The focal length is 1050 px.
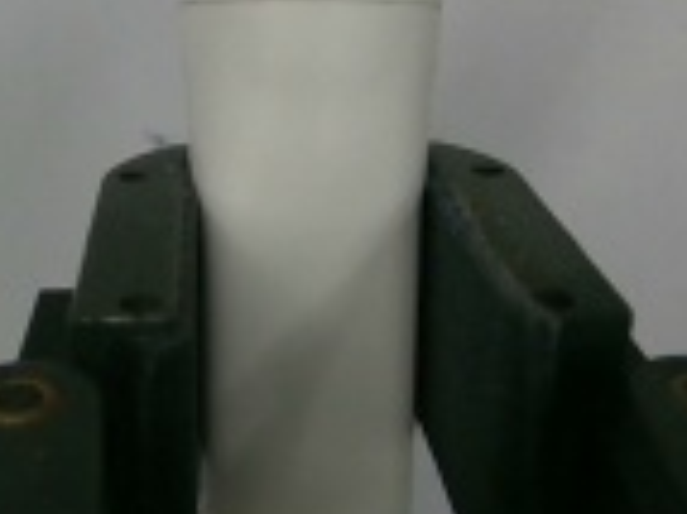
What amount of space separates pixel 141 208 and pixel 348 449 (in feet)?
0.09

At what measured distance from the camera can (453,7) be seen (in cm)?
16.6

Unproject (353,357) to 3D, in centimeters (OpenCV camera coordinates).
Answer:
(0.0, 0.8, 8.6)

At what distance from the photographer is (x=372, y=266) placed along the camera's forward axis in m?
0.08

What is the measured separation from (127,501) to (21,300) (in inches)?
3.63

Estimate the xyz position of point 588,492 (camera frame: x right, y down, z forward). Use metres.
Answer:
(0.017, 0.016, 0.077)

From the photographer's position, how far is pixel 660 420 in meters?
0.07

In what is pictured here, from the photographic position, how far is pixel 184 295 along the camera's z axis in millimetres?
74

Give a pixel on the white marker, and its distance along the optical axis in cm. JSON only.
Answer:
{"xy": [314, 36], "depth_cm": 7.6}

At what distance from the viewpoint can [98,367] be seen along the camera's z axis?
7.1 cm

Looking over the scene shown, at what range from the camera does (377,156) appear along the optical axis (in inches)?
3.18

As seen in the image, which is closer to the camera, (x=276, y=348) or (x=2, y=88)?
(x=276, y=348)

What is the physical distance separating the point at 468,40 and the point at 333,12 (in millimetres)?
93

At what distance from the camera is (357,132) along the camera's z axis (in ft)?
0.26

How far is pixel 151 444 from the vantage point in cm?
7.2

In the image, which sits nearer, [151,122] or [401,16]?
[401,16]

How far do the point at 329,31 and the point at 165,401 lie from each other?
2.9 centimetres
